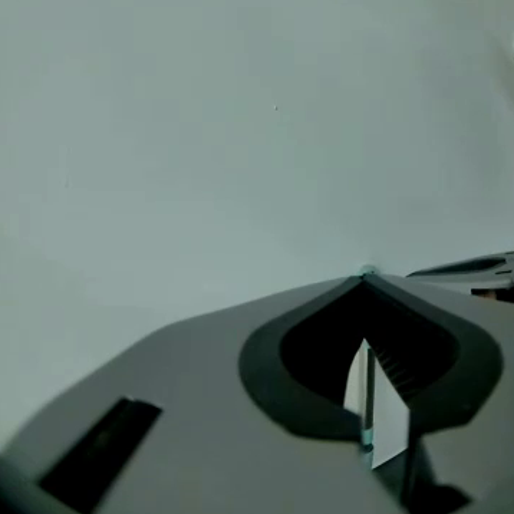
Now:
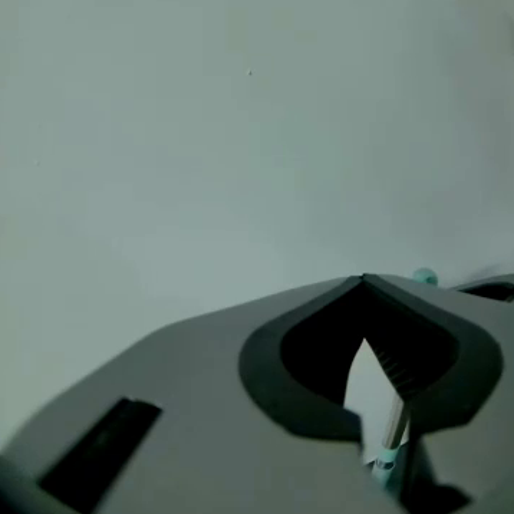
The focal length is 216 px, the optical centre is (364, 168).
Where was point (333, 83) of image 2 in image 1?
[344, 116]
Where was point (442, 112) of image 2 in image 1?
[437, 136]
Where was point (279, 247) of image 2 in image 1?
[297, 259]
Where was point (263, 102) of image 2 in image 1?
[285, 134]
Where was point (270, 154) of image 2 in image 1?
[291, 179]
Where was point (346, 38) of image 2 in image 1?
[355, 74]
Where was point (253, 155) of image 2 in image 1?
[277, 181]
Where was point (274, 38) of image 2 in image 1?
[294, 76]
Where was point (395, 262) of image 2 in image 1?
[396, 270]
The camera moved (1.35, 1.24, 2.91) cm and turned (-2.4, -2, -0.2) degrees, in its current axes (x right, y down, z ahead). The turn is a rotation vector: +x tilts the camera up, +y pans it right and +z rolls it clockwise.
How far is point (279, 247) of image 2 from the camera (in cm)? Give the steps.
Match in image 1: (297, 259)
Lens distortion: too large to triangulate
Depth by eye ≈ 16.3 cm
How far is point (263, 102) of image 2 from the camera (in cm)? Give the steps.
Match in image 1: (285, 134)
Lens distortion: too large to triangulate
Depth by eye ≈ 14.4 cm
